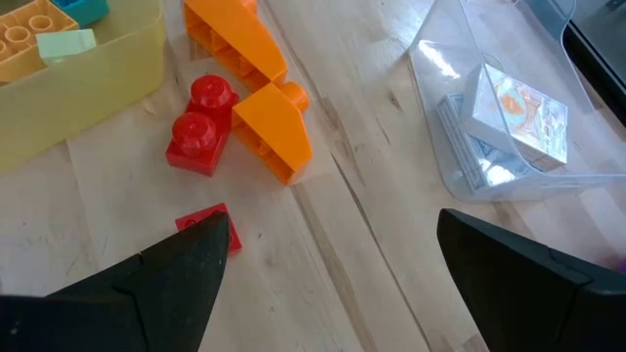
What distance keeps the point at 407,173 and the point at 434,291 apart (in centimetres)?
9.5

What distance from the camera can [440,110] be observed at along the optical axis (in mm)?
292

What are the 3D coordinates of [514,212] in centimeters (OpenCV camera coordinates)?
(18.1, 3.4, 28.4)

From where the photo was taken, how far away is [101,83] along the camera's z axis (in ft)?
0.674

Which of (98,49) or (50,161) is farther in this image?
(50,161)

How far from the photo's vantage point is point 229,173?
23.4cm

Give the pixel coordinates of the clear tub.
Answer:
(460,186)

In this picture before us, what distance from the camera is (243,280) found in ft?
0.686

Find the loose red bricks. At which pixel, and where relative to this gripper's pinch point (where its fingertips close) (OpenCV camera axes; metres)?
[201,124], offset (-0.080, -0.050, 0.094)

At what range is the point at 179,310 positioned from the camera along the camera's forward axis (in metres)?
0.074

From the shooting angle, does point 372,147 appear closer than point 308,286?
No

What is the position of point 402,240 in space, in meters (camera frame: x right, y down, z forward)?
(0.070, 0.051, 0.247)

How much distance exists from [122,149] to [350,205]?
0.169m

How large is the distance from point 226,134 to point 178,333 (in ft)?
0.577

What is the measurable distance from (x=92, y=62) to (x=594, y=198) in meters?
0.440

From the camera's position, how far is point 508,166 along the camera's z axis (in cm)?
27.1

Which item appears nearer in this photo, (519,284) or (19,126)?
(519,284)

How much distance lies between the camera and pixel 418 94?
0.310 m

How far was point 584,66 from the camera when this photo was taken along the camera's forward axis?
1.264 feet
